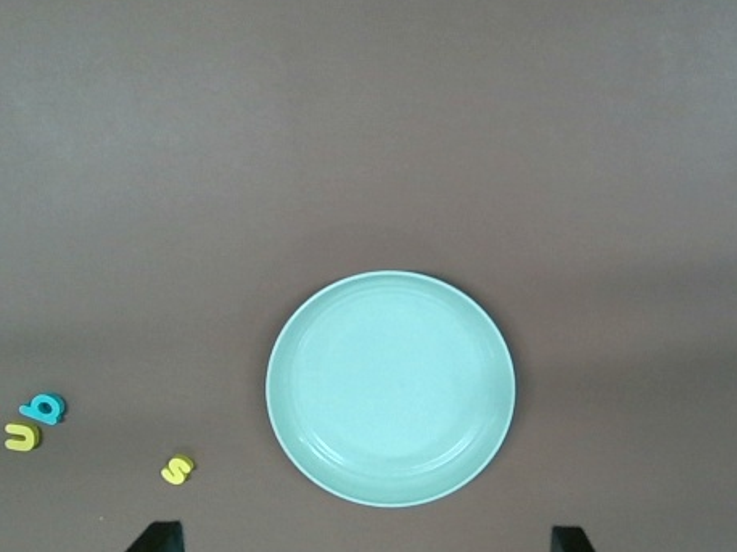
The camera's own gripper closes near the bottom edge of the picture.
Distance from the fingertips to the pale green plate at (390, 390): 35.2 cm.
